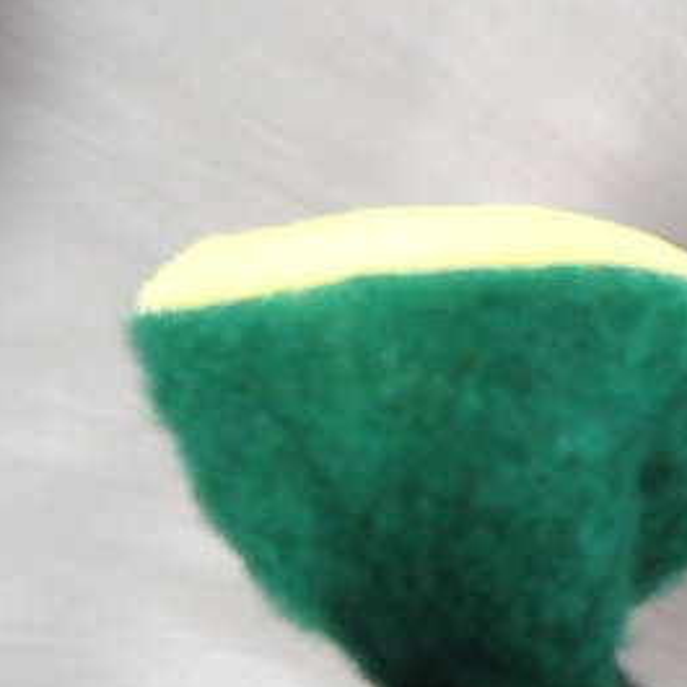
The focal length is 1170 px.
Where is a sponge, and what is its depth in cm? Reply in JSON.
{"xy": [465, 429], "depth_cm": 10.5}
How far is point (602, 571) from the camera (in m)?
0.106
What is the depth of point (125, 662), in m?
0.216
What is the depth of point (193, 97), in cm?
22.6
